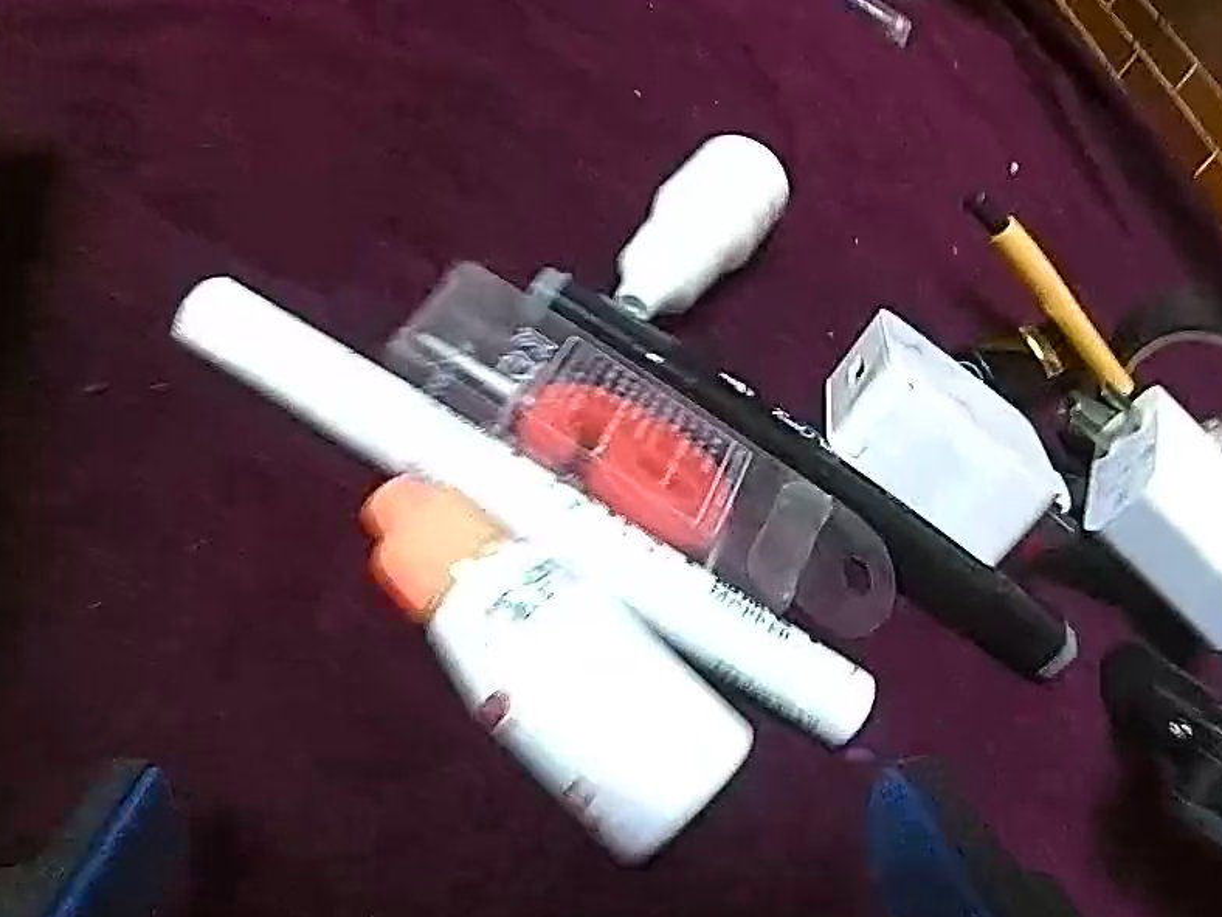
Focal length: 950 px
Do you know how wide the orange cap is?
The breadth of the orange cap is about 0.7 inches.
